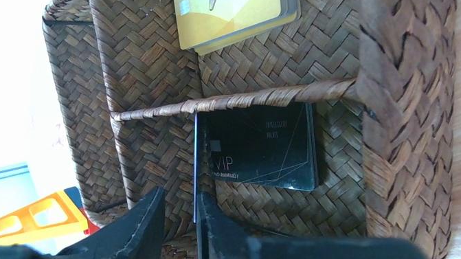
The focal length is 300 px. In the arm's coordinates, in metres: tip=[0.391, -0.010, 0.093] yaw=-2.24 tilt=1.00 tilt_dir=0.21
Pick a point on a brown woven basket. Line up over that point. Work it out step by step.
Brown woven basket: at (369, 73)
Going straight down, the gripper lands at: (261, 166)
Error right in the picture ≈ 0.080 m
Error up in the picture ≈ 0.061 m
Picture right, in the arm's axes = (cos(yaw), sin(yaw)) = (cos(-2.24), sin(-2.24)) = (-0.620, -0.784)
Picture up, in the arm's axes = (-sin(yaw), cos(yaw)) = (0.784, -0.620)
Move = error right * picture right + error up * picture up = 0.080 * (-0.620, -0.784) + 0.061 * (0.784, -0.620) = (-0.002, -0.101) m
Goal = tip + move = (0.391, -0.010) + (-0.002, -0.101) = (0.389, -0.111) m
Distance to move = sqrt((-0.002)^2 + (-0.101)^2) = 0.101 m
Lined up before moving (within 0.02 m)? 0.101 >= 0.02, so no
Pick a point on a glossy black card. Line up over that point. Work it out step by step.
Glossy black card: at (262, 147)
Going straight down, the gripper lands at: (261, 166)
Error right in the picture ≈ 0.000 m
Error up in the picture ≈ 0.013 m
Picture right, in the arm's axes = (cos(yaw), sin(yaw)) = (cos(-2.24), sin(-2.24)) = (-0.620, -0.784)
Picture up, in the arm's axes = (-sin(yaw), cos(yaw)) = (0.784, -0.620)
Move = error right * picture right + error up * picture up = 0.000 * (-0.620, -0.784) + 0.013 * (0.784, -0.620) = (0.010, -0.008) m
Goal = tip + move = (0.391, -0.010) + (0.010, -0.008) = (0.401, -0.018) m
Distance to move = sqrt(0.010^2 + (-0.008)^2) = 0.013 m
Lined up before moving (within 0.02 m)? 0.013 < 0.02, so yes
